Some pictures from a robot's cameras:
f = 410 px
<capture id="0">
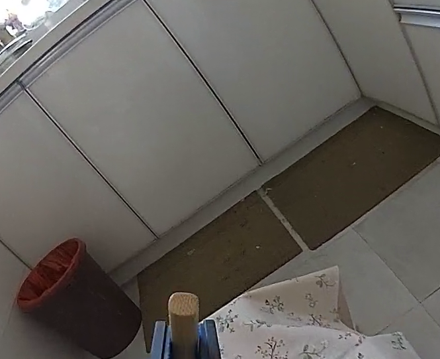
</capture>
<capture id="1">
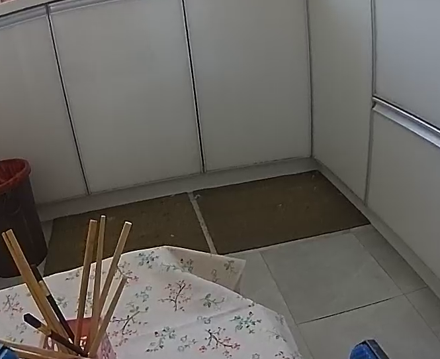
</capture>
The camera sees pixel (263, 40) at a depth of 50 inches.
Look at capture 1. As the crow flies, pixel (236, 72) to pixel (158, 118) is 11 inches.
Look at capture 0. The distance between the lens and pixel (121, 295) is 44 inches.
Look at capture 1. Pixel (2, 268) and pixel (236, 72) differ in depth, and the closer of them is pixel (2, 268).
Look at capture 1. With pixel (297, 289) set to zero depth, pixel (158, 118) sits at 13 inches.
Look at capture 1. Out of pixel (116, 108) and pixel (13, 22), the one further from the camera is pixel (116, 108).
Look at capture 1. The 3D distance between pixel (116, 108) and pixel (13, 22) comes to 17 inches.
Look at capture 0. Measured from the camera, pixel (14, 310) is 40 inches away.
